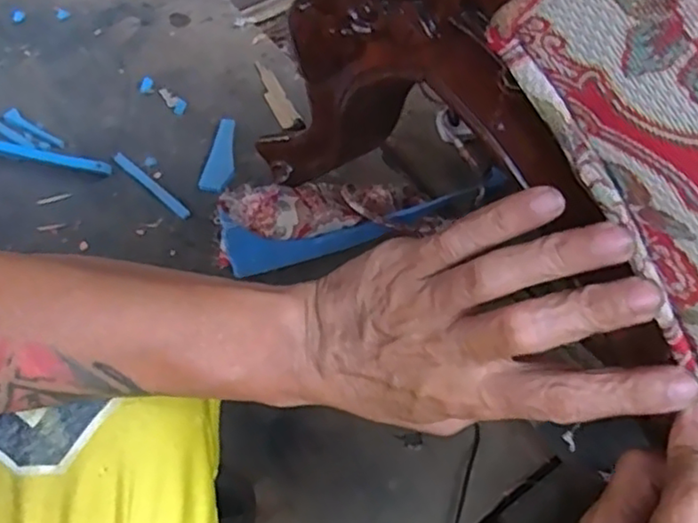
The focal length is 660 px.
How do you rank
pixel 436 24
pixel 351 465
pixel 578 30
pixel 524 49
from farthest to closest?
pixel 351 465, pixel 436 24, pixel 524 49, pixel 578 30

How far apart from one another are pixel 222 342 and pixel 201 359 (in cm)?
1.2

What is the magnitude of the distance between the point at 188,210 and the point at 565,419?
2.451 ft

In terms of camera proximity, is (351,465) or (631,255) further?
(351,465)

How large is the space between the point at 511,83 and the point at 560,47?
2.8cm

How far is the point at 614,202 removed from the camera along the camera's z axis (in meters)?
0.245

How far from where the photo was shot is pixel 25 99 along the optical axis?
3.463 feet

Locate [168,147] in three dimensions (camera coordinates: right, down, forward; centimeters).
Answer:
(-28.1, -17.7, 102.5)

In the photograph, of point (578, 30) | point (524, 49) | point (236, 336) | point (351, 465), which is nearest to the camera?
point (578, 30)

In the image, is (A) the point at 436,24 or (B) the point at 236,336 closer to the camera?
(A) the point at 436,24

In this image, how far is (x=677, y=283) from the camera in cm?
24.3

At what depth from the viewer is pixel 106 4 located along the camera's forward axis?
1.172m

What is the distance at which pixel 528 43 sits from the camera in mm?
241

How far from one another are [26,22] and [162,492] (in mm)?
1074

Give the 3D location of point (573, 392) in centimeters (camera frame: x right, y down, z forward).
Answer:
(8.9, 5.2, 26.2)

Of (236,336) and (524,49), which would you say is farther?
(236,336)

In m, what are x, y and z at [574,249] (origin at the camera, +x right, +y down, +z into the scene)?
(0.085, -0.004, 0.249)

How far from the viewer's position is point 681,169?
21.6 centimetres

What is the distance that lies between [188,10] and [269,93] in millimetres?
260

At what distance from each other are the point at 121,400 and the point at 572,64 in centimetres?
24.7

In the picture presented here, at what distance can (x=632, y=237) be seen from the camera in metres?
0.243

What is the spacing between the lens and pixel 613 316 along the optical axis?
0.246 m

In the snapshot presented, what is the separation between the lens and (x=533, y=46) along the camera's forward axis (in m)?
0.238
